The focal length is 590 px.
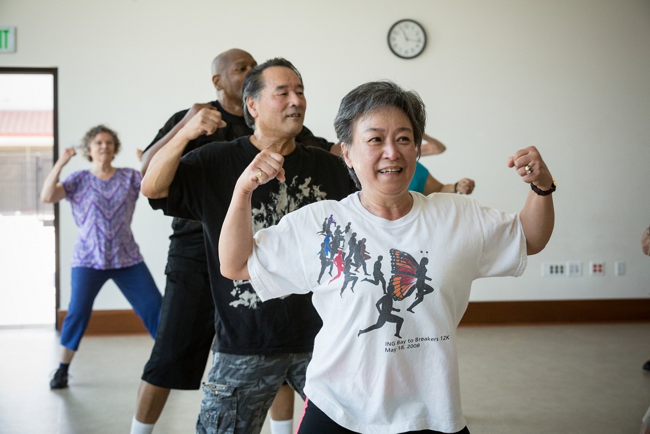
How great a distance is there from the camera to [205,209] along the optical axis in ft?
6.17

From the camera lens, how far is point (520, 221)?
1.46 metres

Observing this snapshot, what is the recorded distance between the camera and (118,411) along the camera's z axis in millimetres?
3369

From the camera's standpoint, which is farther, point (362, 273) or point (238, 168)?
point (238, 168)

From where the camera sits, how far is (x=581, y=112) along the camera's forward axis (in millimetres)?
5578

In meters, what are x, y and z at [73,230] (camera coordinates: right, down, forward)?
(-2.25, 0.13, 5.28)

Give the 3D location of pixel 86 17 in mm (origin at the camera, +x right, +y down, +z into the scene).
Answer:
(-2125, -1773, 5238)

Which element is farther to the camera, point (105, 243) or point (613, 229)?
point (613, 229)

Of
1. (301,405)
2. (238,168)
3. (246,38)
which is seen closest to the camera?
(238,168)

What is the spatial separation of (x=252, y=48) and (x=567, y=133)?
3051mm

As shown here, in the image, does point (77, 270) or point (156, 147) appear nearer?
point (156, 147)

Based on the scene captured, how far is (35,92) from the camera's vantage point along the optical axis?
20.2 ft

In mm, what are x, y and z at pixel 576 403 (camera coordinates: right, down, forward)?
(1453, 1075, 3400)

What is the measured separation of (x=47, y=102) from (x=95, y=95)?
122 cm

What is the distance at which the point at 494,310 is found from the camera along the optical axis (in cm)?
551

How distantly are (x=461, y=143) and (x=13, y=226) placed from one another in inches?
320

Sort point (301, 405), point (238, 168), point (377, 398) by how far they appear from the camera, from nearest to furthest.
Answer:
point (377, 398)
point (238, 168)
point (301, 405)

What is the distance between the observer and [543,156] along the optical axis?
18.4 feet

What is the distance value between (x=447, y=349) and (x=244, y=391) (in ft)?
2.48

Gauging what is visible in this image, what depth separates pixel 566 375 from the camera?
3910 mm

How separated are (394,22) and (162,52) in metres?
2.12

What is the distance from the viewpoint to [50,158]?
22.7 feet

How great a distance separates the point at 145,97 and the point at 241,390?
159 inches
